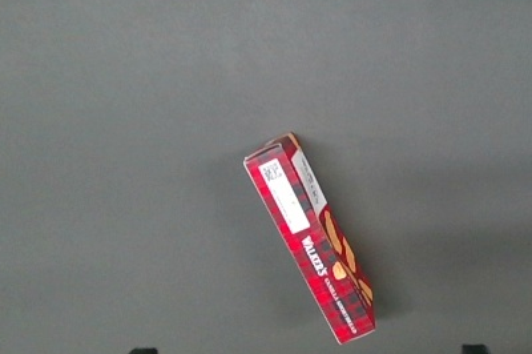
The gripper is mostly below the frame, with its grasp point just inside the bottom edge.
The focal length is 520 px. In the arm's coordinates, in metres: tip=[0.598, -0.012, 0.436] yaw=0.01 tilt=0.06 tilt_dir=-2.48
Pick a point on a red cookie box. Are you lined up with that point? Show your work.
Red cookie box: at (310, 241)
Where the gripper would land: (350, 153)
Error right in the picture: about -0.037 m
Error up in the picture: about -0.076 m
Picture right, in the arm's axes = (cos(yaw), sin(yaw)) = (cos(0.01), sin(0.01)) = (1.000, 0.010)
Picture up, in the arm's axes = (-sin(yaw), cos(yaw)) = (-0.010, 1.000)
Move = error right * picture right + error up * picture up = -0.037 * (1.000, 0.010) + (-0.076) * (-0.010, 1.000) = (-0.036, -0.076) m
Goal = tip + move = (0.598, -0.012) + (-0.036, -0.076) = (0.562, -0.088) m
Length of the move = sqrt((-0.036)^2 + (-0.076)^2) = 0.084 m
Lined up (within 0.02 m)? 0.084 >= 0.02, so no
